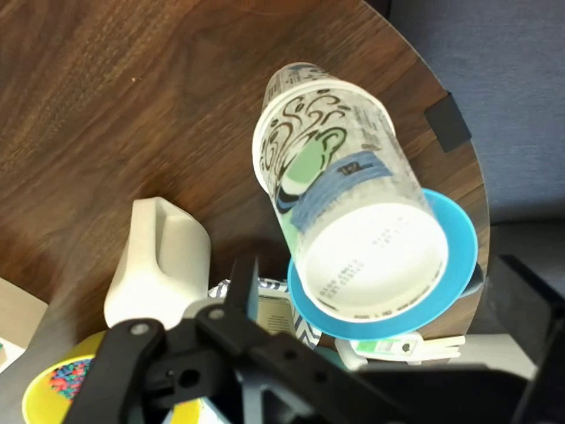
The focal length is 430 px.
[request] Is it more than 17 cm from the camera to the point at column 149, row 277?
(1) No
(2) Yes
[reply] (2)
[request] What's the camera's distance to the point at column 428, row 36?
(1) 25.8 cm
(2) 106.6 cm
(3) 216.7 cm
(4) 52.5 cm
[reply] (2)
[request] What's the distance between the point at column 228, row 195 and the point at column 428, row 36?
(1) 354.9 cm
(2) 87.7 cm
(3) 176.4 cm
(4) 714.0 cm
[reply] (2)
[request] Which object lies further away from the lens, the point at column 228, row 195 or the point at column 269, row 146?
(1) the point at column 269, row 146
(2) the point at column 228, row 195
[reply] (2)
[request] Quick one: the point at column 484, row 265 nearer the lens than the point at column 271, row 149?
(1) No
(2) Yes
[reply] (1)
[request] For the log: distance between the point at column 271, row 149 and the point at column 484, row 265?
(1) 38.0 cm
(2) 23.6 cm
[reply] (1)
